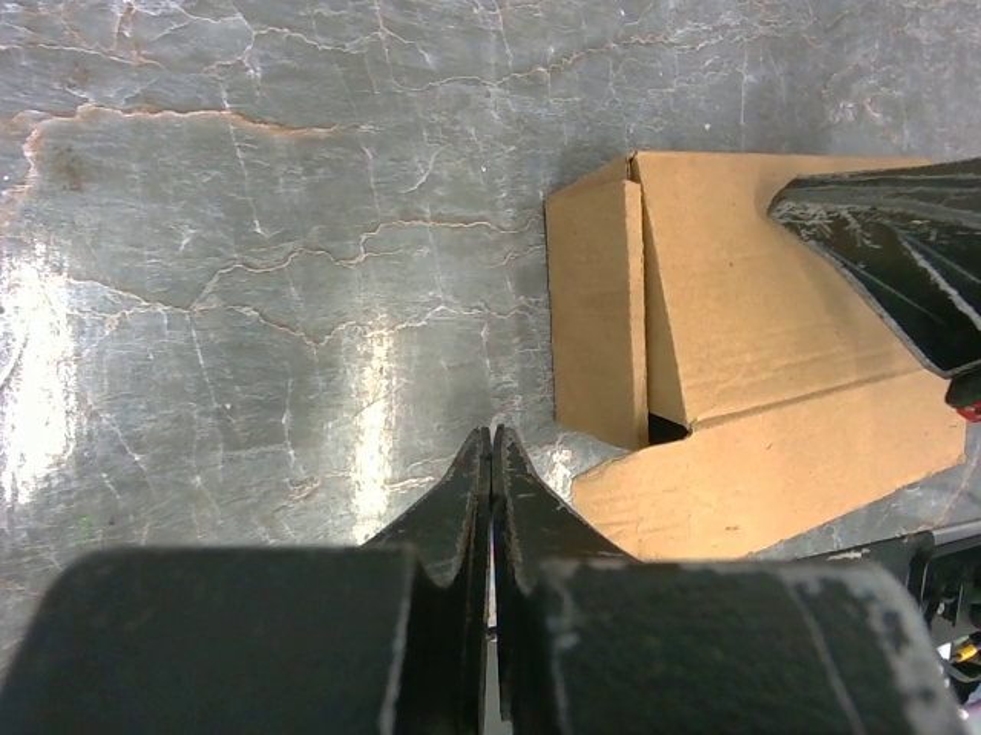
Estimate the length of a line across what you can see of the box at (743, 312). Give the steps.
Physical size ≈ 13.6 cm
Edge pixels: (719, 154), (779, 540)
Size in pixels = √((779 − 719)² + (540 − 154)²) = 391 px
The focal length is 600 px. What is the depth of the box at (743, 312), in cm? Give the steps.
Distance from the camera = focal length × physical size ÷ size in pixels = 600 × 13.6 ÷ 391 = 20.9 cm
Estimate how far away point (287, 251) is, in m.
0.190
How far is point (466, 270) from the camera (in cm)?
22.1
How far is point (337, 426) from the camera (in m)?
0.205
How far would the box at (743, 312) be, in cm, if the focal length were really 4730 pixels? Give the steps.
Distance from the camera = focal length × physical size ÷ size in pixels = 4730 × 13.6 ÷ 391 = 164.5 cm
